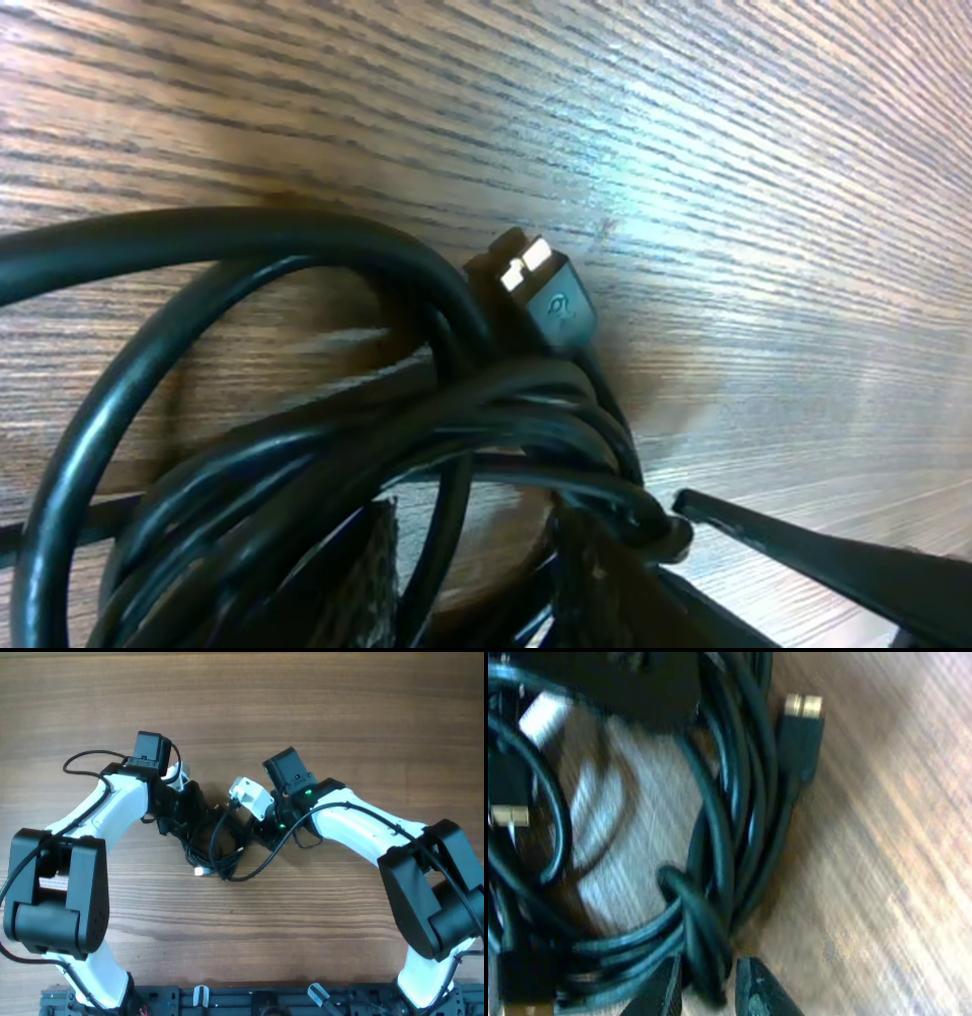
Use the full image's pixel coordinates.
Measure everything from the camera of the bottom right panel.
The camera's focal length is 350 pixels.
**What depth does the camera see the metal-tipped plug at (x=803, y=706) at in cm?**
~11.3 cm

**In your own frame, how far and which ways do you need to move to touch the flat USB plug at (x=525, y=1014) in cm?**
5.7 cm left, 2.0 cm down, 0.3 cm forward

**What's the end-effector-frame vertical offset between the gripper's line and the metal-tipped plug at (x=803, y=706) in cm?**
6.5 cm up

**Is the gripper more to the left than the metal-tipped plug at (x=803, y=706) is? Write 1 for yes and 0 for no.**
1

